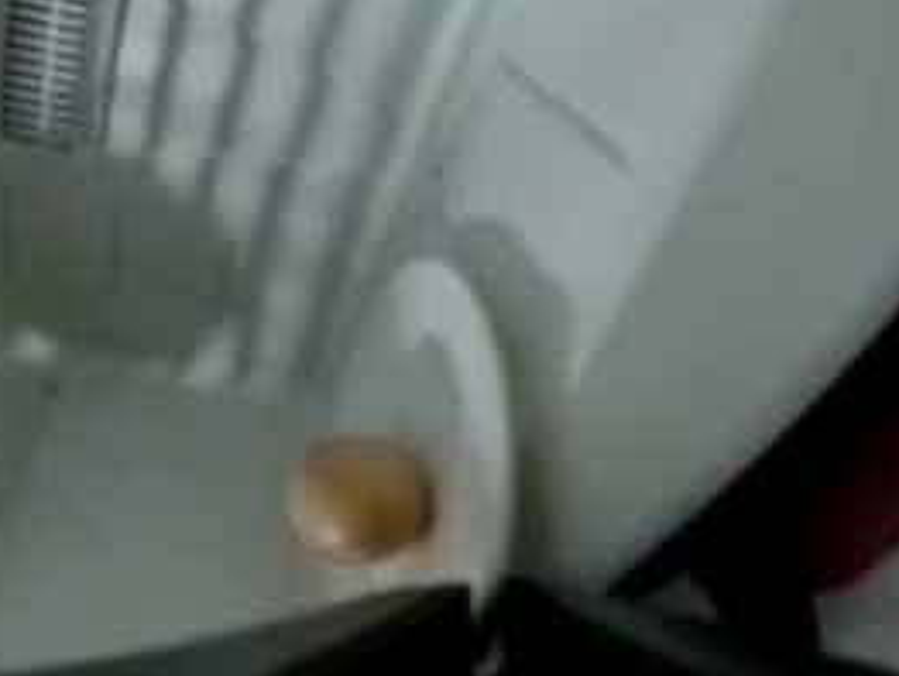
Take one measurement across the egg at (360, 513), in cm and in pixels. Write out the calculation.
Real span ≈ 4.1 cm
Endpoints: (360, 437), (360, 564)
Span in the image = 564 - 437 = 127 px
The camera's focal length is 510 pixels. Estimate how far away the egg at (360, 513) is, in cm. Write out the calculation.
Depth = focal length * real span / span in the image = 510 * 4.1 / 127 = 16.5 cm
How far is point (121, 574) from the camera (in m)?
0.194
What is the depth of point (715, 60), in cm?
9.1
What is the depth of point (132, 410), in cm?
25.4
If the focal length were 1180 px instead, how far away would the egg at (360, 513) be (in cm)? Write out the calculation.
Depth = focal length * real span / span in the image = 1180 * 4.1 / 127 = 38.1 cm
